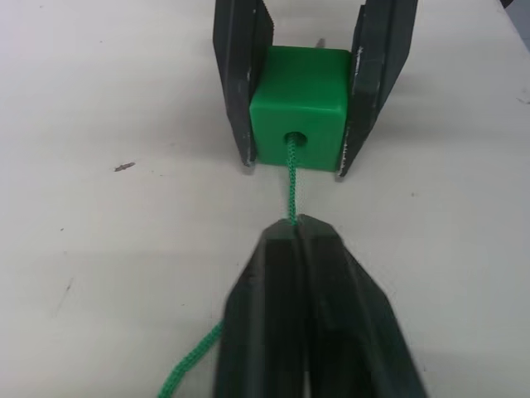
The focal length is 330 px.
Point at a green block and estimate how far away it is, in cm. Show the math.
Position in the image: (301, 95)
Edge pixels: (251, 100), (346, 111)
Span in the image = √((346 - 251)² + (111 - 100)²) = 96 px
True span ≈ 2.9 cm
Distance from the camera = focal length × true span / span in the image = 330 × 2.9 / 96 = 10.0 cm
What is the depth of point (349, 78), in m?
0.10
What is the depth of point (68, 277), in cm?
10.9
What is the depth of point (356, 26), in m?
0.09
